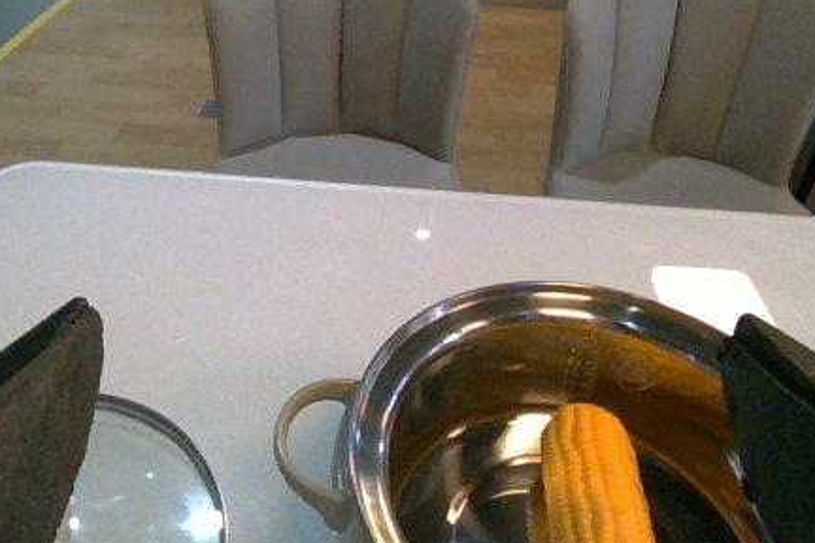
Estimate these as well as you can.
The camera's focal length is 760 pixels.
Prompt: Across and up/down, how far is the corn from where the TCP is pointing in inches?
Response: 4.3 right, 9.1 down

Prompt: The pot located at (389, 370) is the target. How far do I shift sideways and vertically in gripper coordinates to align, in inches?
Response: 0.7 right, 8.4 down

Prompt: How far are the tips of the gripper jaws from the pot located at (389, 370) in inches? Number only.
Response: 11.8

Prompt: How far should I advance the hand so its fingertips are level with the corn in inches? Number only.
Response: 5.4

